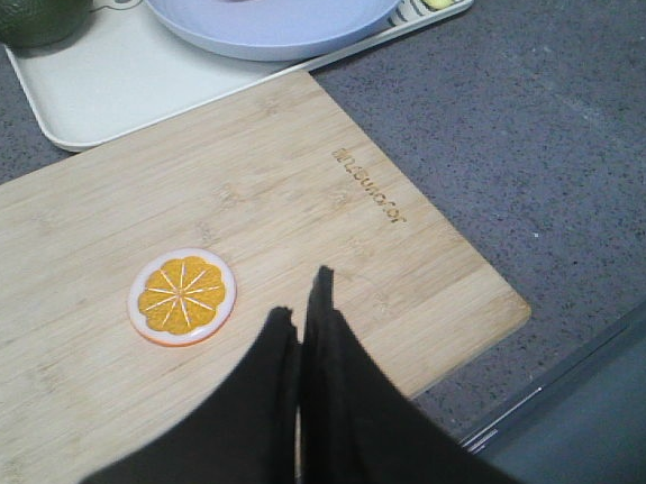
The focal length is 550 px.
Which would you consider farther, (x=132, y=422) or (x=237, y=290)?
(x=237, y=290)

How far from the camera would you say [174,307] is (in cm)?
29.5

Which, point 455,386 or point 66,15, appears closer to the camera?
point 455,386

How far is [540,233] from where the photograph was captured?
34.5 centimetres

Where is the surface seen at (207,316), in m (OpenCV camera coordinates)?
(-0.061, 0.039, 0.293)

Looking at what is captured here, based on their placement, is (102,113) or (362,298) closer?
(362,298)

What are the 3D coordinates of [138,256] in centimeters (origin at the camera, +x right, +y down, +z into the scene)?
(-10.6, 0.8, 31.6)

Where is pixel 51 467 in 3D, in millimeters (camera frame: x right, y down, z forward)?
(-123, 102, 251)

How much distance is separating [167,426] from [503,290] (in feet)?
0.621

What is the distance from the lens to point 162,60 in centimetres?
43.8

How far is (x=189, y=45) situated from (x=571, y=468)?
0.396 meters

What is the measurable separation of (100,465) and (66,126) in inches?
9.65

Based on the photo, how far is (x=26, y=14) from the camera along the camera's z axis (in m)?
0.401

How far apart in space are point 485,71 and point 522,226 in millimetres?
152

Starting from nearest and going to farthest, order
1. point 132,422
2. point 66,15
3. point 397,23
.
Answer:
point 132,422
point 66,15
point 397,23

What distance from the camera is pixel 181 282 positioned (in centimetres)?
30.4

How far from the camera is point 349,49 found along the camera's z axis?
0.433 meters

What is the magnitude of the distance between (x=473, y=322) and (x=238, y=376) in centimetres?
22.9

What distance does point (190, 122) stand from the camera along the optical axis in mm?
381

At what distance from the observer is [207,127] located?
0.379 m

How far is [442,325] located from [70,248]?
0.214 m

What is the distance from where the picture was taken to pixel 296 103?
1.289 feet

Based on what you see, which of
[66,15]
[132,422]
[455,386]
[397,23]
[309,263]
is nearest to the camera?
[132,422]
